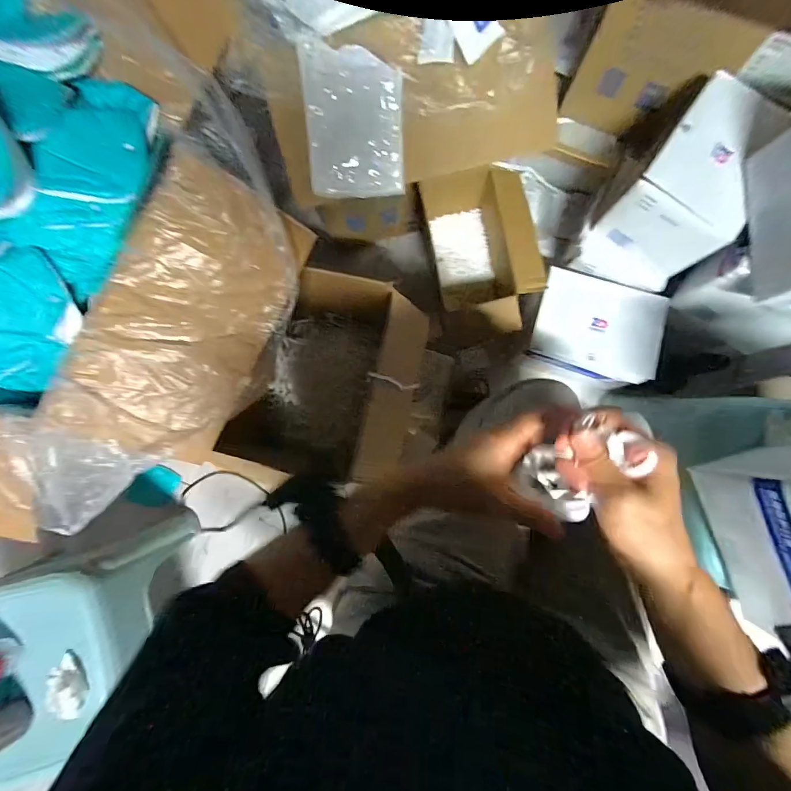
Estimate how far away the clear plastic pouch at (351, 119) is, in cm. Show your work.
Edges: (351, 45), (356, 199)
True span ≈ 20.8 cm
Span in the image = √((356 − 351)² + (199 − 45)²) = 154 px
Focal length ≈ 380 px
Depth = focal length × true span ÷ span in the image = 380 × 20.8 ÷ 154 = 51.3 cm
